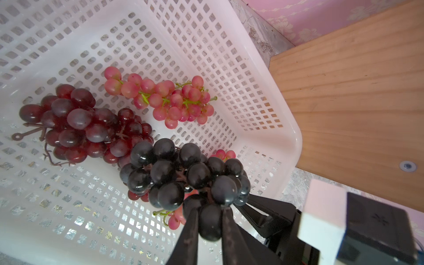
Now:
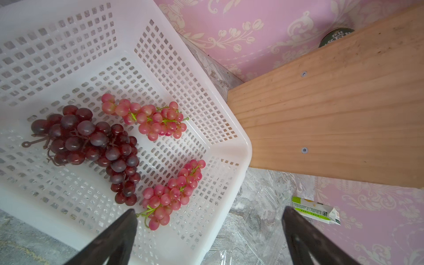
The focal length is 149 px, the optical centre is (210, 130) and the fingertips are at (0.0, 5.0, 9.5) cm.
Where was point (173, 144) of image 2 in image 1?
[196, 130]
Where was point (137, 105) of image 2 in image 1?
[150, 82]
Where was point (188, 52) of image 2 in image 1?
[222, 0]
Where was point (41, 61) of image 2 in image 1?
[7, 22]
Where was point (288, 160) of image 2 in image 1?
[367, 173]
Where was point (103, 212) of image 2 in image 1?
[121, 212]
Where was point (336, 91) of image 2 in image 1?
out of view
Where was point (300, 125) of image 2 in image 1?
[404, 122]
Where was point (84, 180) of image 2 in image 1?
[95, 174]
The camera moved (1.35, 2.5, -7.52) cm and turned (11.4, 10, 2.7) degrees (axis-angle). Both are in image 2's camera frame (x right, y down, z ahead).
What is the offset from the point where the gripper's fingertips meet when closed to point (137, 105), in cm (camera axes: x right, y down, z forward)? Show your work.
Same point in image 1: (150, 82)
Lens distortion: small
Without the rotation = (150, 82) rotated by (-11.4, -10, -2.7) degrees = (119, 114)
Disparity in x = 119 - 137 = -18 px
Pixels from centre = 119 - 210 = -91 px
Depth = (focal length * move right - pixels from centre * move ahead) / disparity = (149 * 1.35 - (-91) * (-7.52)) / (-18) = (201.15 - 684.32) / (-18) = -483.17 / (-18) = 26.8 cm
Right of the camera ~ -13.1 cm
Down from the camera ~ -4.2 cm
Offset = (right, down, depth) - fingertips = (-13.1, -4.2, 26.8) - (0.0, 5.0, 9.5) = (-13.1, -9.2, 17.3) cm
Between the fingers? no
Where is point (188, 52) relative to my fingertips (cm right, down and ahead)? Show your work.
Same point in image 1: (222, 0)
Lens distortion: small, but non-square pixels can throw off triangulation
Estimated depth ~ 24.9 cm
Right of the camera ~ -3.7 cm
Down from the camera ~ -12.2 cm
Offset = (right, down, depth) - fingertips = (-3.7, -12.2, 24.9) - (0.0, 5.0, 9.5) = (-3.7, -17.2, 15.4) cm
Between the fingers? no
